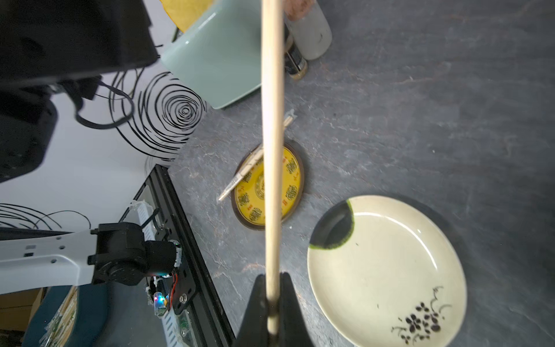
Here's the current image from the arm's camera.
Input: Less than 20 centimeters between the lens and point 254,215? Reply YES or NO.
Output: NO
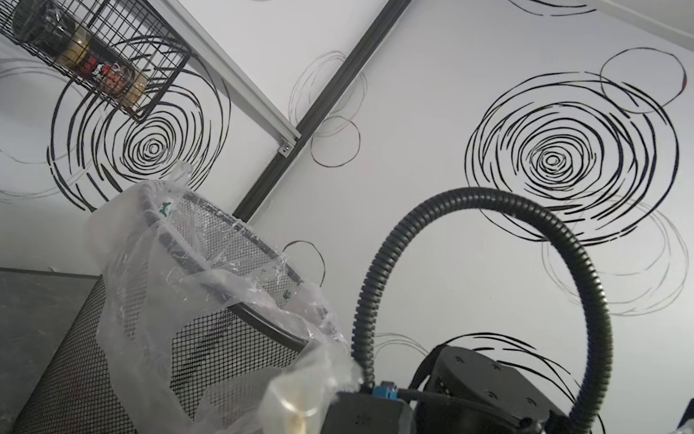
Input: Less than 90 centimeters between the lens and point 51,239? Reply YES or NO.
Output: YES
